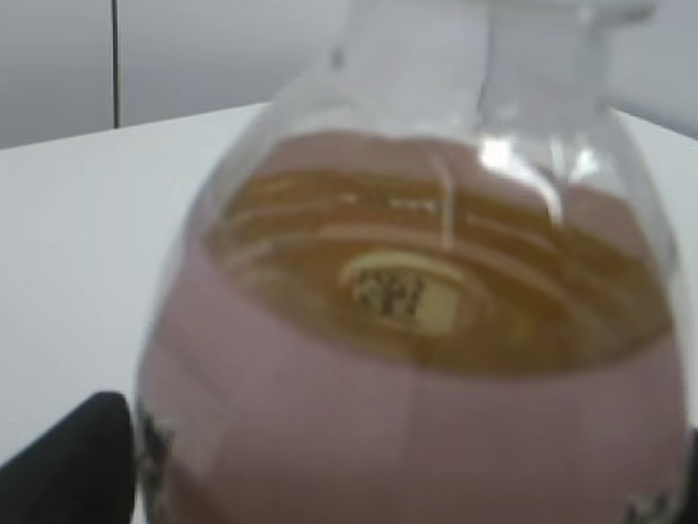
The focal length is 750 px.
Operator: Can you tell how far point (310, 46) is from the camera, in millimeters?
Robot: Depth: 623 millimeters.
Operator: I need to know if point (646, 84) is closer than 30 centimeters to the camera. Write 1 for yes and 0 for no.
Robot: 0
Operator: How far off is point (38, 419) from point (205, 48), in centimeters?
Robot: Approximately 37.4 centimeters.
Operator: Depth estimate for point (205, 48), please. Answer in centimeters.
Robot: Maybe 56.1 centimeters.
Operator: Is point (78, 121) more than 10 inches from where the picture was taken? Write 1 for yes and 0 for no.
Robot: 1
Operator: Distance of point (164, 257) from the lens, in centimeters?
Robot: About 34.1 centimeters.
